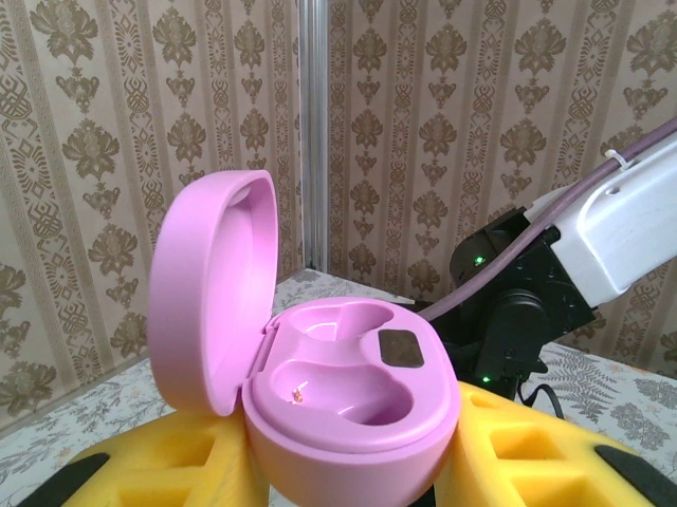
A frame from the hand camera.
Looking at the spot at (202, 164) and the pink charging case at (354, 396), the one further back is the spot at (202, 164).
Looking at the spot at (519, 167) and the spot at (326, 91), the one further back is the spot at (326, 91).
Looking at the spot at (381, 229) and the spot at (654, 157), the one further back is the spot at (381, 229).
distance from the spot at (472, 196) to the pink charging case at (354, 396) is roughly 68.2 centimeters
